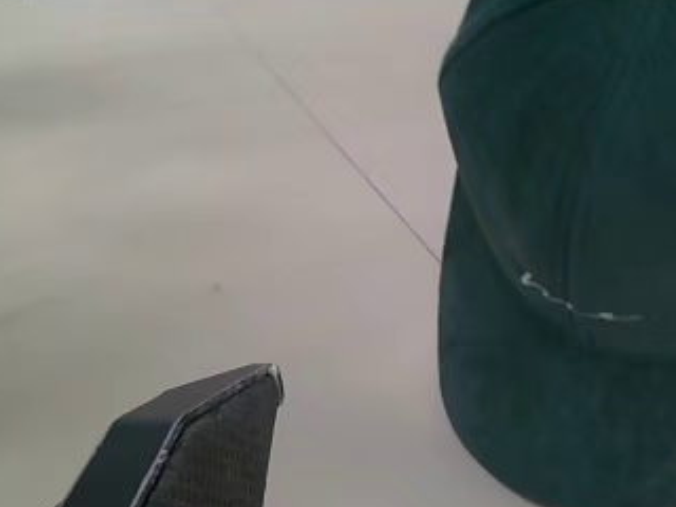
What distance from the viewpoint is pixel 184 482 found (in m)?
0.073

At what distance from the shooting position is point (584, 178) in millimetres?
208

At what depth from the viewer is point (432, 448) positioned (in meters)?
0.323

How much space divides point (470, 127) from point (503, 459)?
0.138m

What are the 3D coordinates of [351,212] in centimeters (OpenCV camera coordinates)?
(0.9, -2.2, 46.3)

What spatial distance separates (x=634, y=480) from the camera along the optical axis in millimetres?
286

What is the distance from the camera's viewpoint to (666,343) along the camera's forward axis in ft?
0.751

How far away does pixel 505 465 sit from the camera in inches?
12.18

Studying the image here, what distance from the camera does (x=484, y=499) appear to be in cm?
30.4

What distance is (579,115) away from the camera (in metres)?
0.208

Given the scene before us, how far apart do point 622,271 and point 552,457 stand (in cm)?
10.7

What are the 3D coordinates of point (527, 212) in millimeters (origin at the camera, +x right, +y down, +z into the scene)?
(52, -11, 226)

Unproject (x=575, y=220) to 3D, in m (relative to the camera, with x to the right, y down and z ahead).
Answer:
(0.062, -0.009, 0.213)

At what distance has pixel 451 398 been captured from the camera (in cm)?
32.8
